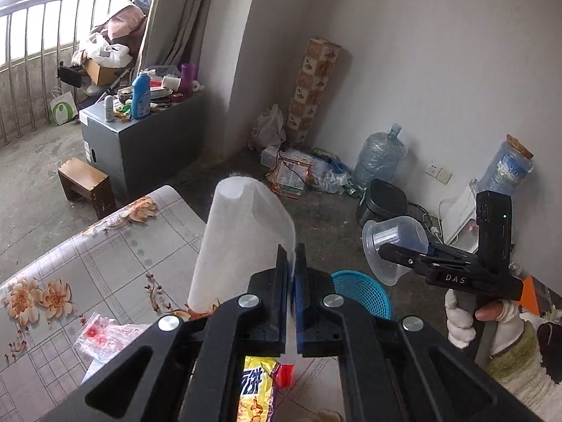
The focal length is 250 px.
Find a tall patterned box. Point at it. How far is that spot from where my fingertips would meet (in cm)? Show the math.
Where the fingertips would meet: pixel (291, 255), depth ≈ 13.1 cm
Tall patterned box: pixel (313, 88), depth ≈ 147.2 cm
Ahead = object depth - fingertip depth = 147.2 - 13.1 = 134.1 cm
Right of the fingertips ≈ 13.1 cm
Down from the fingertips ≈ -65.7 cm
Total distance = √(ahead² + right² + down²) = √(134.1² + 13.1² + (-65.7)²) = 149.9 cm
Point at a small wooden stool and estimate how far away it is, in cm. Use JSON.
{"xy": [88, 183], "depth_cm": 81.3}
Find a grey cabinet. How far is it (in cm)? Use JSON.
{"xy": [154, 133], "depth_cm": 98.5}
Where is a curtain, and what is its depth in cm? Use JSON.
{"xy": [174, 21], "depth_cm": 104.9}
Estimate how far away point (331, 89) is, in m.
1.631
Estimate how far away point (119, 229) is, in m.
0.401
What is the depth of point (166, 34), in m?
1.066
